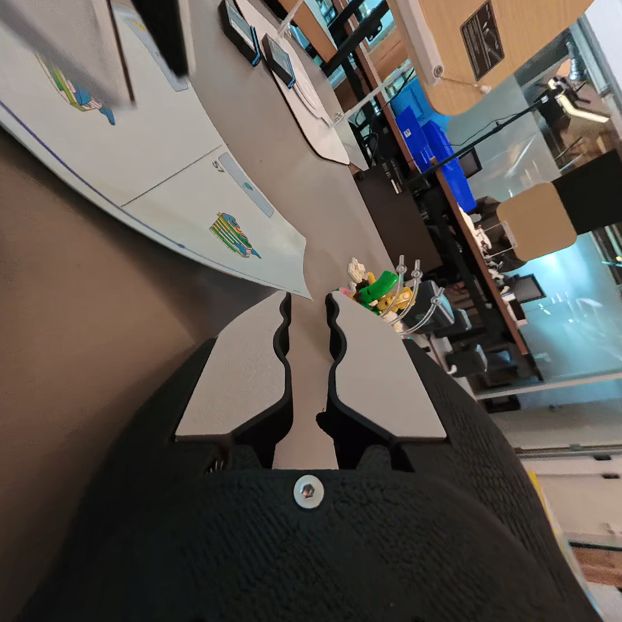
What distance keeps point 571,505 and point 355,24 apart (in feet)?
18.691

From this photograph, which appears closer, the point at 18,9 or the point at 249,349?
the point at 18,9

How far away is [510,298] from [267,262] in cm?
202.9

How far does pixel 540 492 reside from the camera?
279.9 cm

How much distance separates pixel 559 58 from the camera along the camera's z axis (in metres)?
2.754

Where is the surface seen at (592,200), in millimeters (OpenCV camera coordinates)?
(1232, -483, 1142)

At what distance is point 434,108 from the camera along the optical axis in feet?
1.253

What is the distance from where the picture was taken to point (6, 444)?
2.86 inches

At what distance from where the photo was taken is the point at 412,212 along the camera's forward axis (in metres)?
0.554

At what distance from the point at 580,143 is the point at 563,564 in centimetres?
443.7

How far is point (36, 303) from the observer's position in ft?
0.288

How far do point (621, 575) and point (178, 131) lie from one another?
4.083 metres

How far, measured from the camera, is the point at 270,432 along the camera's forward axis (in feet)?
0.233

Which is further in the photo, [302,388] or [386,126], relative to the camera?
[386,126]

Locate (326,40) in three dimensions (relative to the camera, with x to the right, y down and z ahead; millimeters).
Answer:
(33, -570, 549)

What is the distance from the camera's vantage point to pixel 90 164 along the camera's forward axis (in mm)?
116

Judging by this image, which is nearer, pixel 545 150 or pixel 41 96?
pixel 41 96
